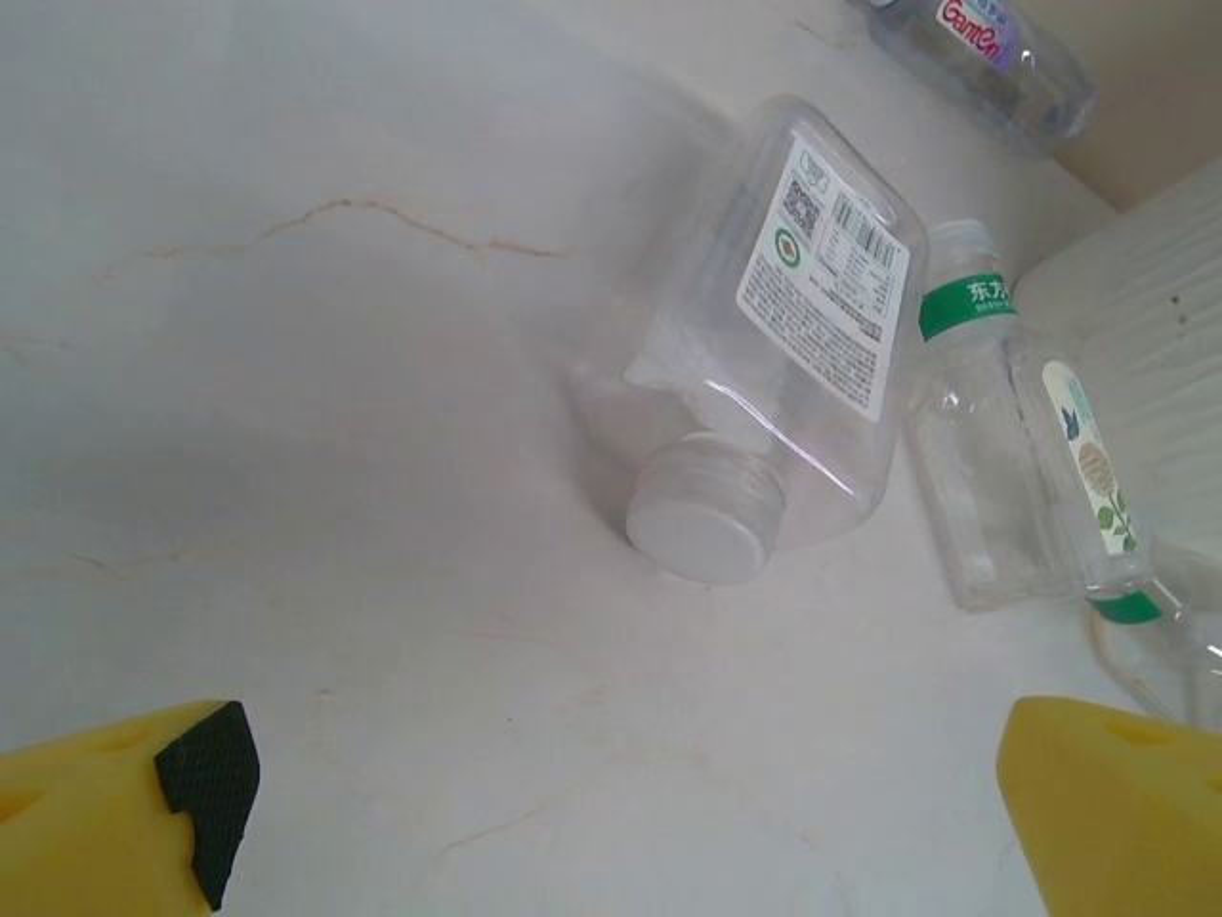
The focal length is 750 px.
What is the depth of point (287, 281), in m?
0.19
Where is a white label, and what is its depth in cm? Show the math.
Position in the image: (1072, 405)
Endpoints: (1055, 362), (1126, 553)
Size in pixels = sqrt((1126 - 1055)^2 + (553 - 362)^2) = 204 px
True size ≈ 7.7 cm
Distance = focal length * true size / size in pixels = 750 * 7.7 / 204 = 28.3 cm
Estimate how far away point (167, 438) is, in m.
0.16
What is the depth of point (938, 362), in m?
0.31
